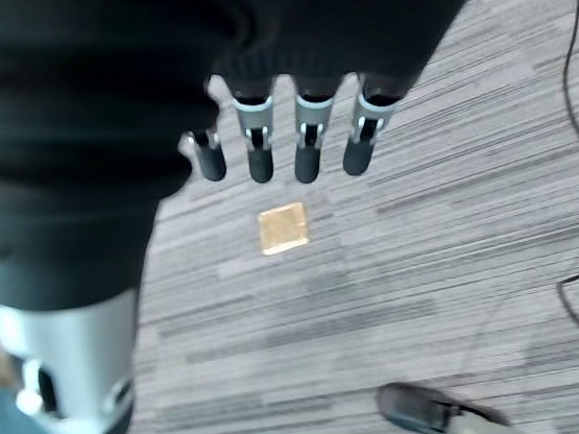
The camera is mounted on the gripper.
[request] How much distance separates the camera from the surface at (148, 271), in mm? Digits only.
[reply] 812
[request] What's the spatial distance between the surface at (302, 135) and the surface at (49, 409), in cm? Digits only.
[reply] 13.3
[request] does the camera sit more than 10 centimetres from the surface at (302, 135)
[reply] yes
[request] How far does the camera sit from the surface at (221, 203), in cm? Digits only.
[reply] 80.6
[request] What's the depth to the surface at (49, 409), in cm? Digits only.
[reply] 7.1
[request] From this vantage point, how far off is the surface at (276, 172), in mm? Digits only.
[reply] 778
